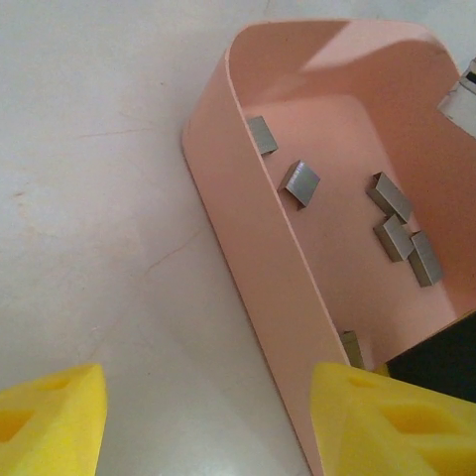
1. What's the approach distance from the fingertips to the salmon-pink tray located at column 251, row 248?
40 mm
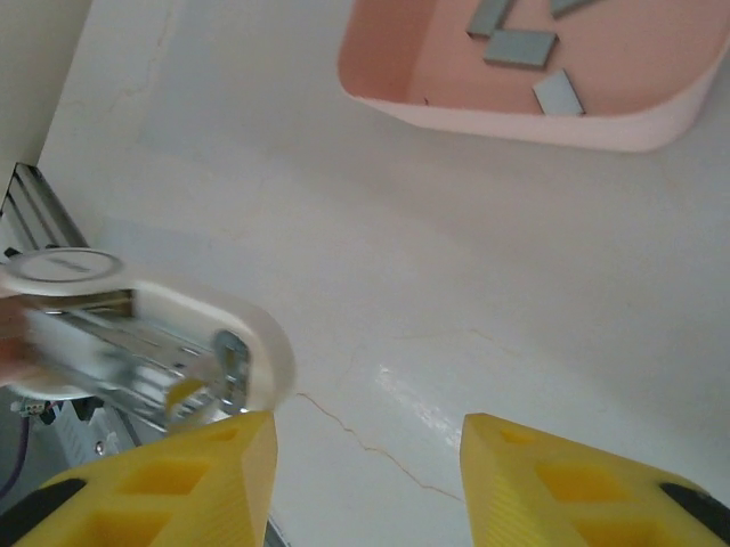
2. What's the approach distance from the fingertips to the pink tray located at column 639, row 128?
61 mm
